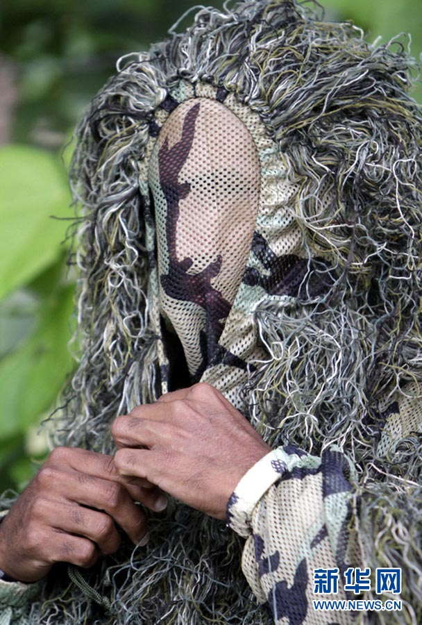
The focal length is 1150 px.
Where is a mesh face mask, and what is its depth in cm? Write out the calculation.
Pixel: (203, 221)
Edge pixels: (196, 379), (207, 100)
Size in pixels = √((207 - 196)² + (379 - 100)²) = 279 px
Actual size ≈ 21.0 cm
Depth = focal length × actual size / size in pixels = 1150 × 21.0 / 279 = 86.6 cm
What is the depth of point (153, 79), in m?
0.90
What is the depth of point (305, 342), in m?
0.86
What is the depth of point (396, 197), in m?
0.84
